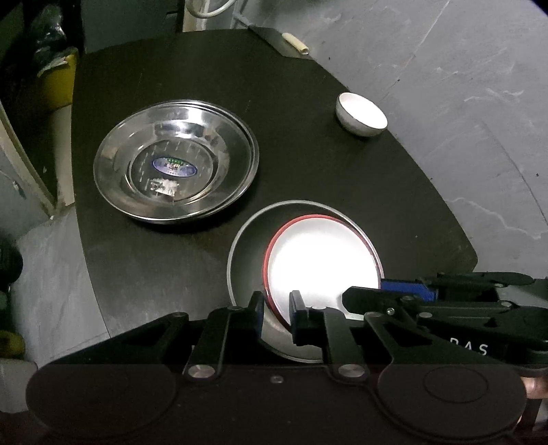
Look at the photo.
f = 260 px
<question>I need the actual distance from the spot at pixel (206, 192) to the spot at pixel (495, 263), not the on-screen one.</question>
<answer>0.456 metres</answer>
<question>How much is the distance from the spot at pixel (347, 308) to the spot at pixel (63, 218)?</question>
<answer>1.256 metres</answer>
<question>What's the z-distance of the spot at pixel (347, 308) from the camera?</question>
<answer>0.173 metres</answer>
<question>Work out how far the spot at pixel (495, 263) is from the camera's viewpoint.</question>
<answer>0.318 metres</answer>
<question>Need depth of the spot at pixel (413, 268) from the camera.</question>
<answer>0.286 metres</answer>
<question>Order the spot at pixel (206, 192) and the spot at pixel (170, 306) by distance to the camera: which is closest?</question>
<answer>the spot at pixel (170, 306)</answer>
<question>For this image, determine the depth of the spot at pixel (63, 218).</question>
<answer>0.873 metres</answer>
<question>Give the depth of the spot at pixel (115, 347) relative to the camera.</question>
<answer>0.062 metres</answer>
